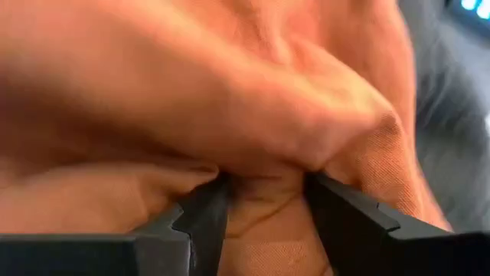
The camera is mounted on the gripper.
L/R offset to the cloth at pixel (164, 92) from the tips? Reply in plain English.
Roughly 3.5 cm to the left for the cloth at pixel (164, 92).
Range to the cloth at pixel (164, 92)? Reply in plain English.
About 7.4 cm.
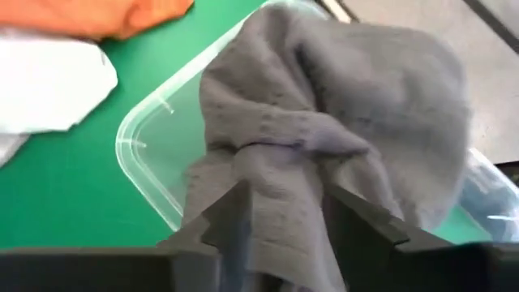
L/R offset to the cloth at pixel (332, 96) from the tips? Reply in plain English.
Roughly 4.1 cm to the right for the cloth at pixel (332, 96).
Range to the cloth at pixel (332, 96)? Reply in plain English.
About 19.1 cm.
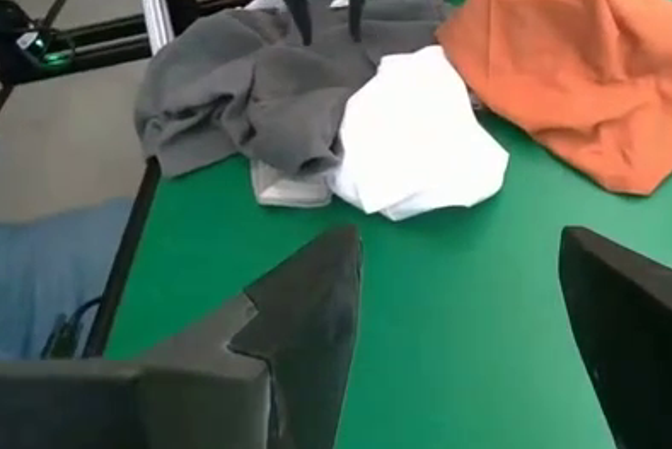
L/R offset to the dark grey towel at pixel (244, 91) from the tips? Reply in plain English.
Roughly 16.0 cm to the left for the dark grey towel at pixel (244, 91).
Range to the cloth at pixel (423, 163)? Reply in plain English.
About 43.3 cm.
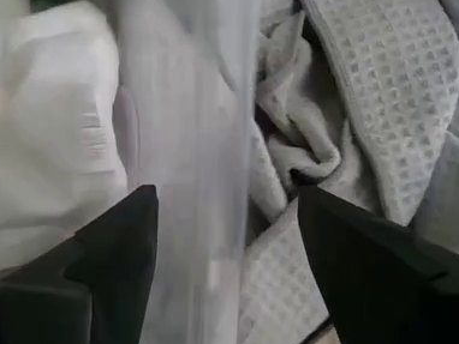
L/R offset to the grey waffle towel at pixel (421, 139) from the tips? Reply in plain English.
Roughly 10.5 cm to the right for the grey waffle towel at pixel (421, 139).
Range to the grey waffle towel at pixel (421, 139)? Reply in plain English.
About 19.8 cm.
